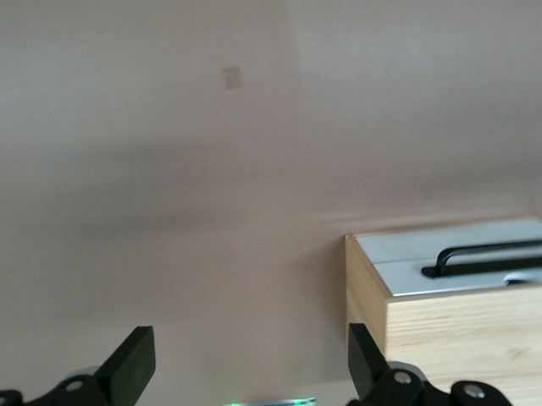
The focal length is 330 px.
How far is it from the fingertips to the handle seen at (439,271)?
0.342 m.
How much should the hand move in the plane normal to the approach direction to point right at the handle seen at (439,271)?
Right 0.224 m and down 0.044 m.
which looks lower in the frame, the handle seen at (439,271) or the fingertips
The fingertips.
